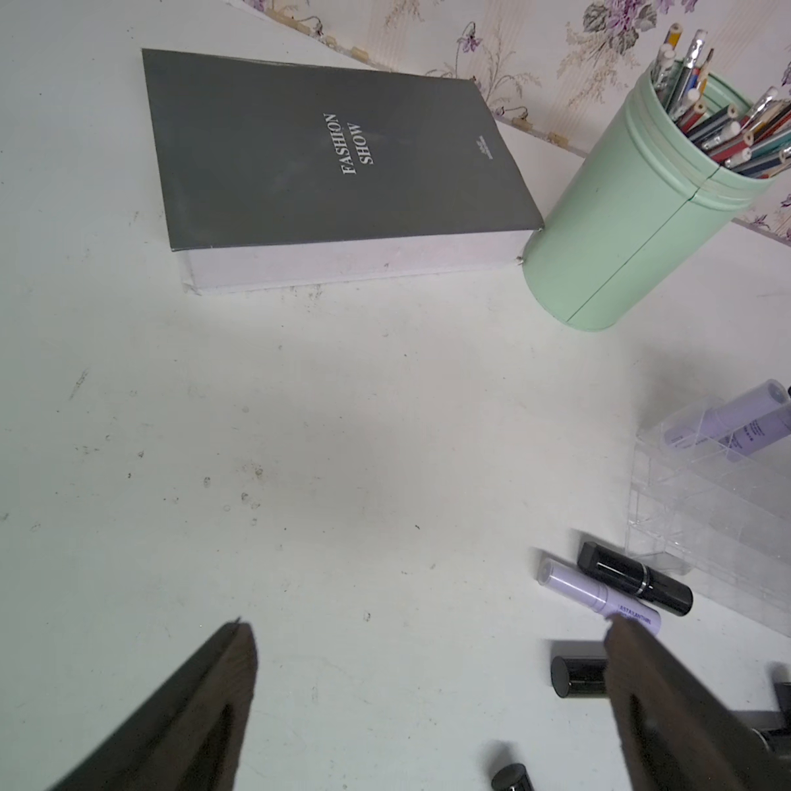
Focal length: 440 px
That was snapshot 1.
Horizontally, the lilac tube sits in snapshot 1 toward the right.
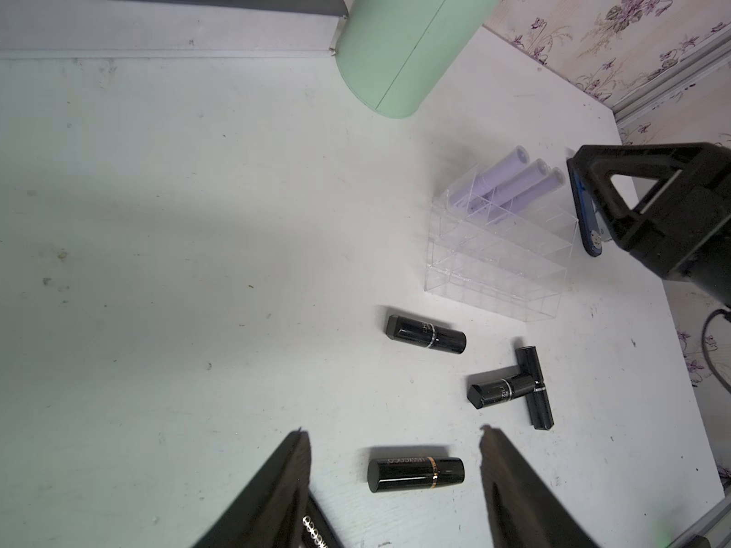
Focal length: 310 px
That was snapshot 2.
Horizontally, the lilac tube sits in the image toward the right.
